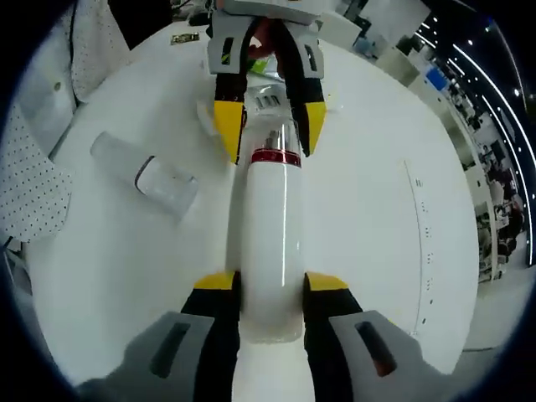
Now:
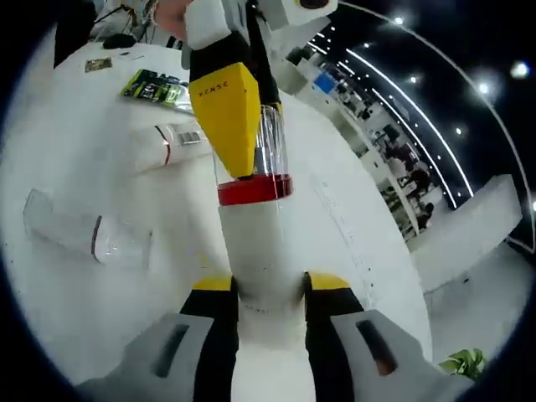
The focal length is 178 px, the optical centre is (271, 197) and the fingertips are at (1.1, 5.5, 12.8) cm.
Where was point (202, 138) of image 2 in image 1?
[281, 103]
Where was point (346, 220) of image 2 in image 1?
[430, 235]
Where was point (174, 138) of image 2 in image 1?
[253, 102]
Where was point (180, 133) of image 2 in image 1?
[257, 97]
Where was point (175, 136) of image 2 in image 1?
[253, 100]
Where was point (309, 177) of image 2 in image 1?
[404, 170]
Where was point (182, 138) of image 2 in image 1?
[260, 102]
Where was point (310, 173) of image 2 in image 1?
[407, 167]
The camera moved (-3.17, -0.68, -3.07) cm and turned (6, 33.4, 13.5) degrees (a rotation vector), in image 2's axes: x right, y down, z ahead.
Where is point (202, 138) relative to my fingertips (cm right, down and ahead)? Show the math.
Match in image 1: (281, 103)
Lens distortion: too large to triangulate
Depth by eye ≈ 17.5 cm
Right of the camera ≈ -7.5 cm
Down from the camera ≈ -6.4 cm
From the fingertips = (right, down, depth) - fingertips = (-7.5, -6.4, 17.5) - (1.1, 5.5, 12.8) = (-8.6, -11.9, 4.7) cm
Between the fingers? no
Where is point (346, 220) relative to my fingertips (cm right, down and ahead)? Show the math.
Match in image 1: (430, 235)
Lens distortion: too large to triangulate
Depth by eye ≈ 34.8 cm
Right of the camera ≈ 15.7 cm
Down from the camera ≈ 4.9 cm
From the fingertips = (right, down, depth) - fingertips = (15.7, 4.9, 34.8) - (1.1, 5.5, 12.8) = (14.6, -0.6, 22.0) cm
Between the fingers? no
